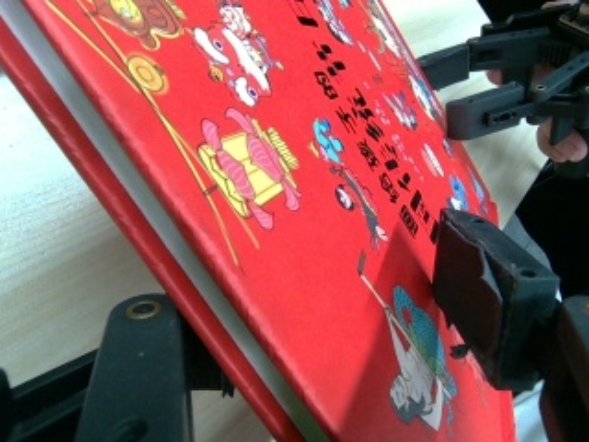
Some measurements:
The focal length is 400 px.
Need to know how much deeper the point at x=15, y=140 is than the point at x=339, y=105. A rough figure will do. Spell it out. -> twenty-one millimetres
Distance between the point at x=485, y=146 and the point at x=385, y=271 please
A rough figure will do. Spell it out. -> two hundred eighty millimetres
What's the camera's distance to the point at x=485, y=146? A rough figure will do. Spell it out. -> three hundred twenty-six millimetres
Please report the distance between the lens and the point at x=103, y=304. A rough figure will do. Spell it out. -> one hundred forty-two millimetres
How much is the distance from the point at x=339, y=105 to the point at x=15, y=140? A rough figure will do. Spell it out. -> one hundred fifteen millimetres
I'd like the distance from the camera to the point at x=319, y=37. A rough figure will do. Spell it out. -> one hundred forty-one millimetres
Okay, how far behind the point at x=567, y=332 does the point at x=385, y=271 sit? A rough figure will do. Spell it out. -> thirty millimetres
